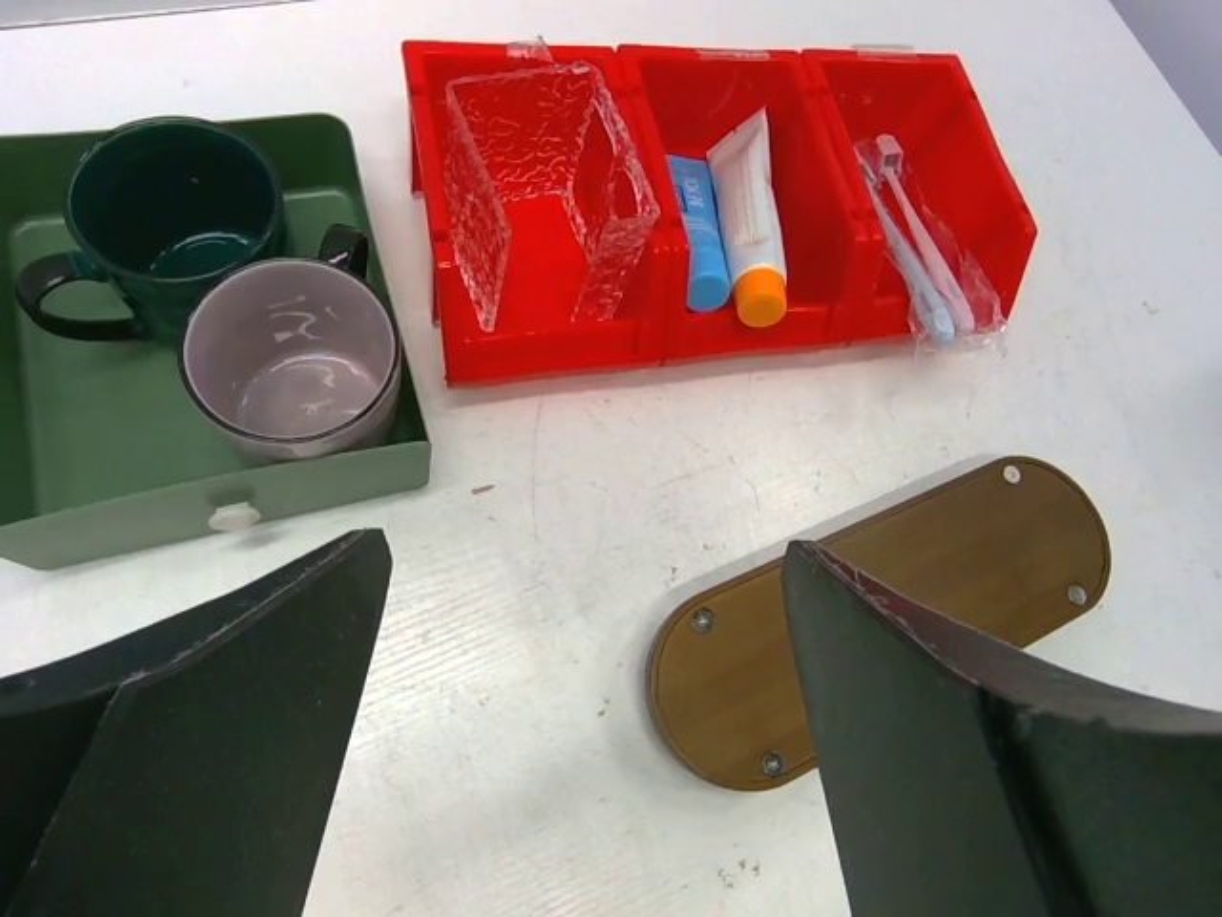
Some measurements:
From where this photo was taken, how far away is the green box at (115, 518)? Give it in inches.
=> 12.1 inches
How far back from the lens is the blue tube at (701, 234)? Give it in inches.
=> 16.8 inches
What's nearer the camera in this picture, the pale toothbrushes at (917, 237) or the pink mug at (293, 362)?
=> the pink mug
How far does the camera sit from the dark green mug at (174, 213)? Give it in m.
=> 0.371 meters
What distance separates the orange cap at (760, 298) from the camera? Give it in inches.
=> 15.8 inches
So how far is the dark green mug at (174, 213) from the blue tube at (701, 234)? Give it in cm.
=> 27.6 centimeters
